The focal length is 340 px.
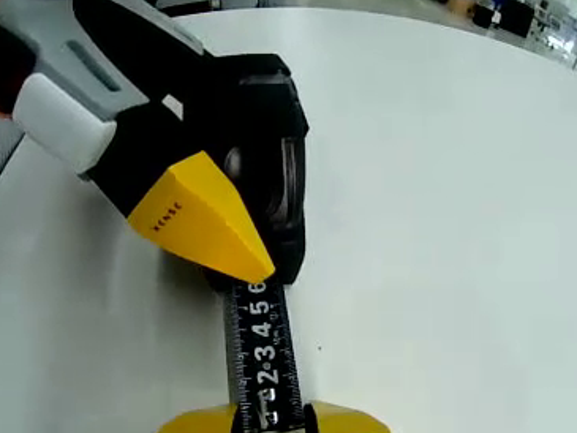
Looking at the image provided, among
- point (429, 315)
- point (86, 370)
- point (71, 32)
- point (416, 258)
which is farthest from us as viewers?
point (416, 258)

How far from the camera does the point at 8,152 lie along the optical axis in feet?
0.75

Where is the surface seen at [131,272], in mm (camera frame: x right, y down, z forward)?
(-79, 27, 154)

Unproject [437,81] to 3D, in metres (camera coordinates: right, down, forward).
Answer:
(0.158, -0.145, 0.312)

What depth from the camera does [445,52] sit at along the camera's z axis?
37.9cm

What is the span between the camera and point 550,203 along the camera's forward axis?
0.21 m

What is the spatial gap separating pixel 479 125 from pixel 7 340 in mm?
383

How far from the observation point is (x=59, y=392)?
0.11 metres

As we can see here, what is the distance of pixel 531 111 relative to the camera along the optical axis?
30.9cm

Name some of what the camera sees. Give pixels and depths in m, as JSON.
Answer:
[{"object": "blade", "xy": [266, 354], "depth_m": 0.116}, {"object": "tape measure", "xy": [275, 150], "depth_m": 0.115}]

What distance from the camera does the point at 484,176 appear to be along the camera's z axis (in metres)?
0.22

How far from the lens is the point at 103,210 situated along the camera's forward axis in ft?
0.59

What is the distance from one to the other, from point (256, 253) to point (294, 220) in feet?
0.08

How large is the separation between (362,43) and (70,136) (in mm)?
369

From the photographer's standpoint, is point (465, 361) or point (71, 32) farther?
point (465, 361)

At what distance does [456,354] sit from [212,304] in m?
0.12

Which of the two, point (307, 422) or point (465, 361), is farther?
point (465, 361)

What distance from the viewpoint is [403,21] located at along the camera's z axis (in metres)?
0.46
